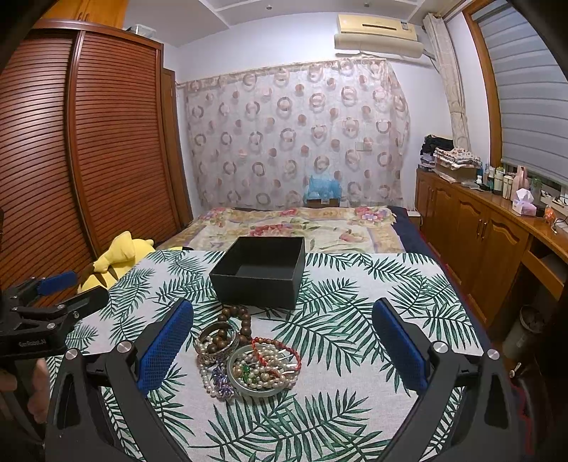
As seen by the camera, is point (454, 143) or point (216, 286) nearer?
point (216, 286)

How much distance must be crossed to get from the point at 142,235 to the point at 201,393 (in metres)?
1.17

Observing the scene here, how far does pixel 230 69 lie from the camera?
172.9 centimetres

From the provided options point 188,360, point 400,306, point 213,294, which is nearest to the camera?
point 188,360

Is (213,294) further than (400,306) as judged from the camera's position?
Yes

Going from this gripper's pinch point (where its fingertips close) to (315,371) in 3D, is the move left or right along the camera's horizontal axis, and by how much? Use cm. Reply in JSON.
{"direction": "right", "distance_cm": 3.6}

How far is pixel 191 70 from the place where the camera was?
5.787 ft

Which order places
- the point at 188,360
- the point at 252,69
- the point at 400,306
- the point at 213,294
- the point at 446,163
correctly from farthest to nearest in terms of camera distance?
the point at 252,69 → the point at 446,163 → the point at 213,294 → the point at 400,306 → the point at 188,360

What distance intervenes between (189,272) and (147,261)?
158 mm

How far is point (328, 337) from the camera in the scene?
0.841 ft

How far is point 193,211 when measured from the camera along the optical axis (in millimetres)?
2496

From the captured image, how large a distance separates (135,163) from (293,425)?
1342 mm

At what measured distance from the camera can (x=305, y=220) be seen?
1.40 m

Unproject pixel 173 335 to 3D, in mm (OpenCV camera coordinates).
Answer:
(-50, 43, 84)

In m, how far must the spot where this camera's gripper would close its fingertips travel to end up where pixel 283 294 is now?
0.17

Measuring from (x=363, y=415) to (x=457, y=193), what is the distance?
1.62 metres

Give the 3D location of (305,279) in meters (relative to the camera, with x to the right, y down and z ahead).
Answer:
(0.038, 0.069, 0.372)

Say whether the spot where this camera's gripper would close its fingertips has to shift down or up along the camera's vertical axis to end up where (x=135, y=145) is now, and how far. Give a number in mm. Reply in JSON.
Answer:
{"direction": "up", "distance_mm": 580}

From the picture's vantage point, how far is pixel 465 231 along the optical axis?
108.3cm

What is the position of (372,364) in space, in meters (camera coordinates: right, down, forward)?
(0.104, 0.144, 0.208)

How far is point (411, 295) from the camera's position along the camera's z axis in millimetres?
298

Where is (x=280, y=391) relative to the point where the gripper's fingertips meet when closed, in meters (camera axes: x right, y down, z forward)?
(-0.003, 0.126, 0.065)

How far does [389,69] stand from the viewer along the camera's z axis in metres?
1.44

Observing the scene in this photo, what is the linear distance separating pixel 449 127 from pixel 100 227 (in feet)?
9.33

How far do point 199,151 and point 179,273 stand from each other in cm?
213.3

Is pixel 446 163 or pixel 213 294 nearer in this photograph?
pixel 213 294

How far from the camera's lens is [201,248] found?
3.615 ft
